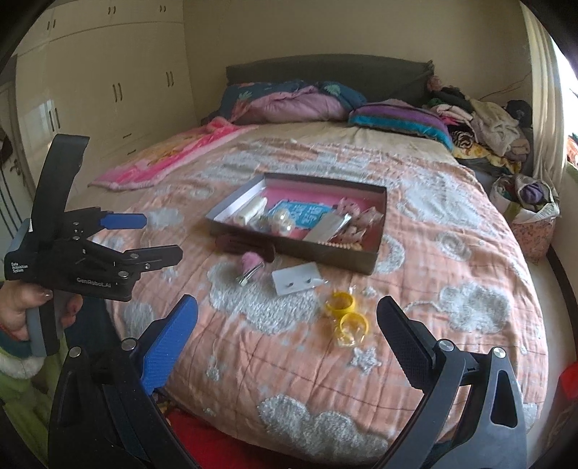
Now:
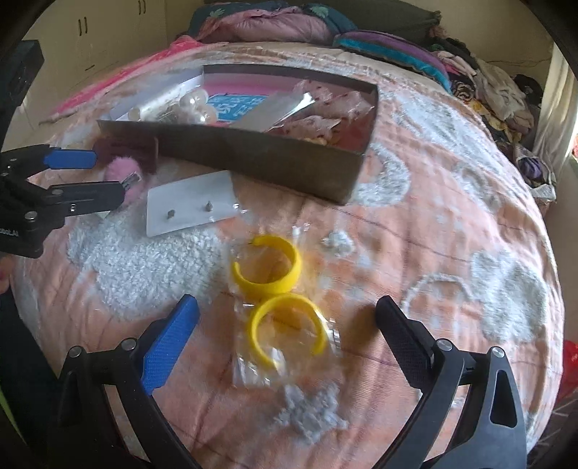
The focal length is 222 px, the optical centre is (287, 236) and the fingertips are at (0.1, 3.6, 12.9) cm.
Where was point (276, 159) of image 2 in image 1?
[338, 256]
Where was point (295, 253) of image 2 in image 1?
[352, 298]
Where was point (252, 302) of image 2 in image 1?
[336, 319]
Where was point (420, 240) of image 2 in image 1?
[408, 286]
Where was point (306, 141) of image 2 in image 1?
[350, 248]
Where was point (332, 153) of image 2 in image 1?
[363, 253]
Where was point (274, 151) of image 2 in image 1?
[337, 253]
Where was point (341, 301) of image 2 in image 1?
[372, 316]
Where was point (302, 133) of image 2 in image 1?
[348, 240]
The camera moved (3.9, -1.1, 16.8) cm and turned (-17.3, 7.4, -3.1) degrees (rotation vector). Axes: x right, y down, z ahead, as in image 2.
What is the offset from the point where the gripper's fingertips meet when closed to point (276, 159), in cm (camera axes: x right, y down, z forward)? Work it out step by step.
In image 1: (338, 256)
Lens distortion: small
With the camera's turn undone = (338, 256) rotated by (17.3, -7.4, 3.1) degrees = (310, 190)
Parallax in x = 310 − 276 = 34 px
Pixels from centre = 310 − 287 = 23 px
Depth = (focal length × move right − pixels from centre × move ahead) / parallax = (222 × 3.9 − 23 × 16.8) / 34 = (865.8 − 386.4) / 34 = 479.4 / 34 = 14.1 cm
Right of the camera ≈ -0.7 cm
Down from the camera ≈ -5.1 cm
From the fingertips = (right, down, depth) − fingertips = (-0.7, -5.1, 14.1) − (0.1, 3.6, 12.9) = (-0.8, -8.7, 1.2) cm
If I closed now, would that point be between the fingertips? no
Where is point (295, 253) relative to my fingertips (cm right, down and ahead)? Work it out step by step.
In image 1: (352, 298)
Lens distortion: too large to triangulate
Estimated depth ≈ 11.3 cm
Right of the camera = (x − centre x) × depth / focal length = (295 − 287) × 11.3 / 222 = 0.4 cm
Down from the camera = (y − centre y) × depth / focal length = (253 − 236) × 11.3 / 222 = 0.9 cm
From the fingertips = (right, down, depth) − fingertips = (0.4, 0.9, 11.3) − (0.1, 3.6, 12.9) = (0.3, -2.7, -1.6) cm
If I closed now, would that point be between the fingertips? no
